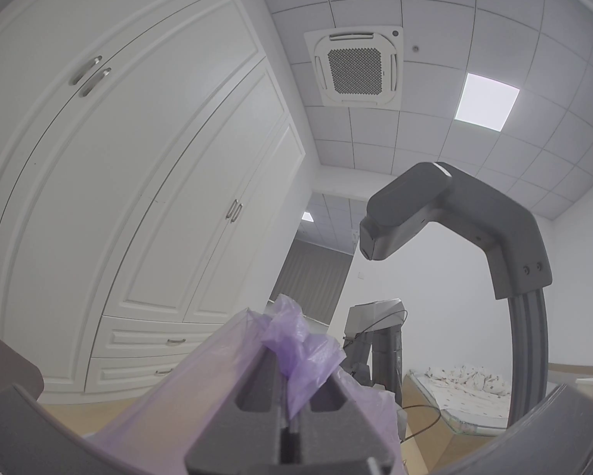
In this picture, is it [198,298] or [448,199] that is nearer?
[448,199]

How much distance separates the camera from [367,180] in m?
2.985

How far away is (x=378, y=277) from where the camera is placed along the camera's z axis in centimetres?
246.6

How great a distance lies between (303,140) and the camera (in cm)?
256.6

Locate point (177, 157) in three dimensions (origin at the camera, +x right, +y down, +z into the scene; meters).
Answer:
(-0.425, -0.286, 0.618)

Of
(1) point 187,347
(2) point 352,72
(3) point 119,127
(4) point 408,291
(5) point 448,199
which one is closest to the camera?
(5) point 448,199

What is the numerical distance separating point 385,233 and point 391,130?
8.530 feet

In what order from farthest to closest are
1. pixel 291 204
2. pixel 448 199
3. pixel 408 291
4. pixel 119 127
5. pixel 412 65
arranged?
1. pixel 291 204
2. pixel 408 291
3. pixel 412 65
4. pixel 119 127
5. pixel 448 199

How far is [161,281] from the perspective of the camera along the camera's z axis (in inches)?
27.22

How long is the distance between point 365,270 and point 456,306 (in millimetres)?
1259

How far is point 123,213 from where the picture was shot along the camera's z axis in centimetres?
49.9

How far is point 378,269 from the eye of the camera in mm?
2505

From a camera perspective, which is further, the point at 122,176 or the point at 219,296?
the point at 219,296

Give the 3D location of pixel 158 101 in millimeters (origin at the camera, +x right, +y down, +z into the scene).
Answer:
(-442, -435, 480)

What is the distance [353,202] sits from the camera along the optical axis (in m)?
4.029

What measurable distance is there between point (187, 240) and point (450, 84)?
94.78 inches

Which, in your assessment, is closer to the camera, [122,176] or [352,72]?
[122,176]

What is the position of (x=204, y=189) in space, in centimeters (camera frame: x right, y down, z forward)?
(-38.3, -20.1, 77.8)

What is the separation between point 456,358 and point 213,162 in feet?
9.978

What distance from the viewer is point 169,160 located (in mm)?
592

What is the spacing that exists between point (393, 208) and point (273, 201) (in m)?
1.177

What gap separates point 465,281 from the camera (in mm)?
2064

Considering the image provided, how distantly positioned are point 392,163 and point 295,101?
62.65 inches
